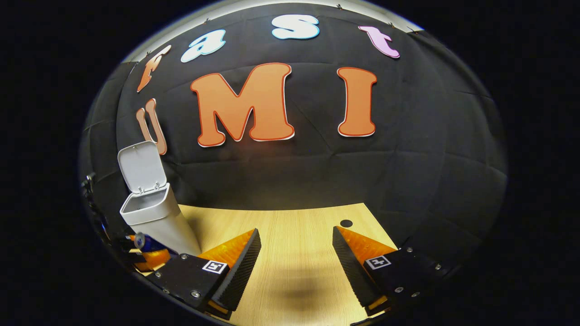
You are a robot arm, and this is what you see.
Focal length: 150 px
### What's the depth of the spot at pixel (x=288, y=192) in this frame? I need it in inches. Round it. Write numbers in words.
Twenty-five inches.

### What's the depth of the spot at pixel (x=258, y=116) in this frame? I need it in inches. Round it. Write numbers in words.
Eighteen inches.

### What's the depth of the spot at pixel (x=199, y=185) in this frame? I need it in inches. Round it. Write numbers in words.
Twenty-four inches.

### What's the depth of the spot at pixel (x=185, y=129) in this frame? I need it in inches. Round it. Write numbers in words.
Eighteen inches.

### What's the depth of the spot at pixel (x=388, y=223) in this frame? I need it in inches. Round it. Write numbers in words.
Twenty-seven inches.

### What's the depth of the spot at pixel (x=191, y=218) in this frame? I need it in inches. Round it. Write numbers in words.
Twenty-three inches.

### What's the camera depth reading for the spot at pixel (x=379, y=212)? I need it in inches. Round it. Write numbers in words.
Twenty-eight inches.

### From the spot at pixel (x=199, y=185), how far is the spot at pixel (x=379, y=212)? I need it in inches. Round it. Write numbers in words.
Forty inches.

